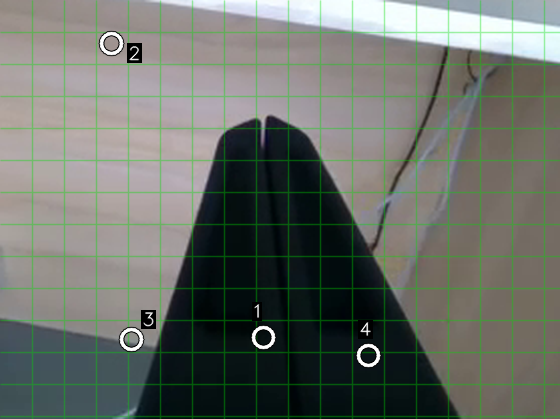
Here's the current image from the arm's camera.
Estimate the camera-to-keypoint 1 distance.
about 7.4 centimetres
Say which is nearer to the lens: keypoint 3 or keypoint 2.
keypoint 2
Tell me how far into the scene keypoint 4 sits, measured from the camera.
about 7.3 centimetres
